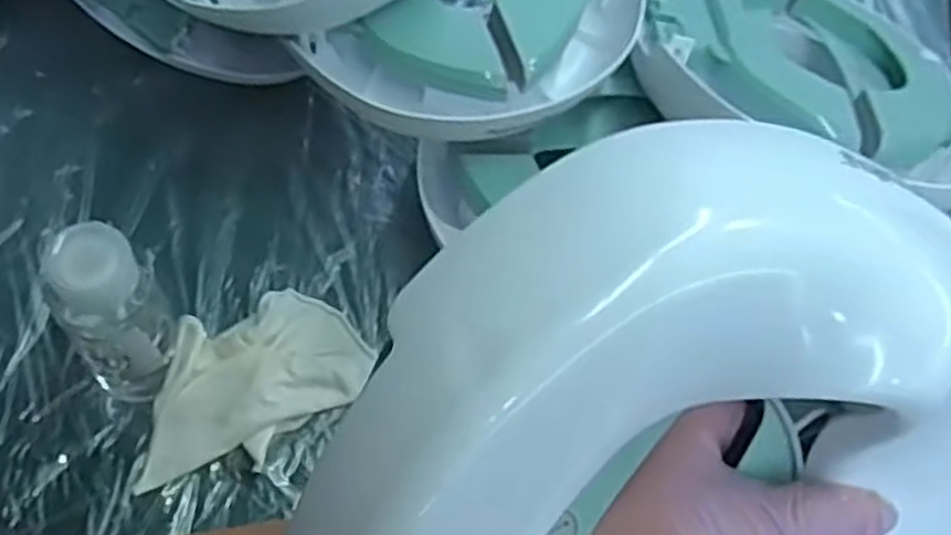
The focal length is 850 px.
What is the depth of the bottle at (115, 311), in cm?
51.3
